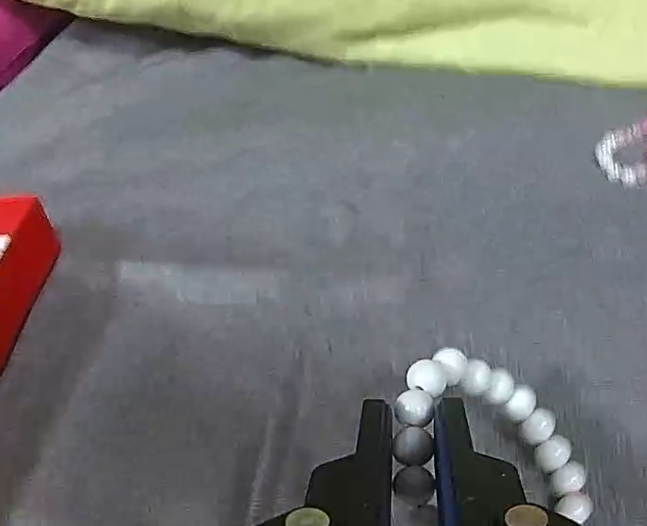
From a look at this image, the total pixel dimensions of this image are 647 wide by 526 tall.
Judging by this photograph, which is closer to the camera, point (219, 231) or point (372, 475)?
point (372, 475)

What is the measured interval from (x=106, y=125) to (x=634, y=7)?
1.297ft

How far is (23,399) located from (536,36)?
376 mm

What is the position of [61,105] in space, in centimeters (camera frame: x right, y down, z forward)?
(-20.1, -11.7, 37.0)

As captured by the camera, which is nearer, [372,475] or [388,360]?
[372,475]

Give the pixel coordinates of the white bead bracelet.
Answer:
(520, 421)

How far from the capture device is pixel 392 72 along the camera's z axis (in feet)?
1.184

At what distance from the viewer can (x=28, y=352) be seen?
0.202 m

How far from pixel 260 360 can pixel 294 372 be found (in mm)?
14

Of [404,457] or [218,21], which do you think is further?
[218,21]

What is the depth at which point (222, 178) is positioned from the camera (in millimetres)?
278

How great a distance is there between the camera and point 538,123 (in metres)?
0.297

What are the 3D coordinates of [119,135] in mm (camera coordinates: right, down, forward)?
(-130, -80, 325)

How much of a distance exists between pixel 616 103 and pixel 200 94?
0.278 metres

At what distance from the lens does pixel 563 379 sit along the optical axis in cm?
17.0

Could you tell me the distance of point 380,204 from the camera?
0.822 ft

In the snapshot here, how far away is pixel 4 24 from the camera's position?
394mm

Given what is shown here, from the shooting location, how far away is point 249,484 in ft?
0.514
